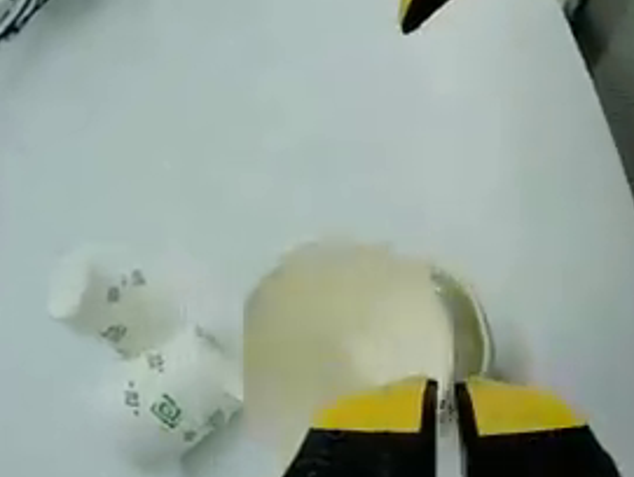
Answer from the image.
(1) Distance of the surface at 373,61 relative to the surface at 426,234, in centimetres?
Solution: 14.7 centimetres.
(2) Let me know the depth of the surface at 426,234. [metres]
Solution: 0.289 metres.
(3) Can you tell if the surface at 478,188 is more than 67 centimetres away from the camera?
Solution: Nope.
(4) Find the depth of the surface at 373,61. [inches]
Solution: 13.9 inches.
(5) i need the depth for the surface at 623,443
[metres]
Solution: 0.203 metres.
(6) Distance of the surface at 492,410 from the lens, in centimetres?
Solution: 9.2 centimetres.
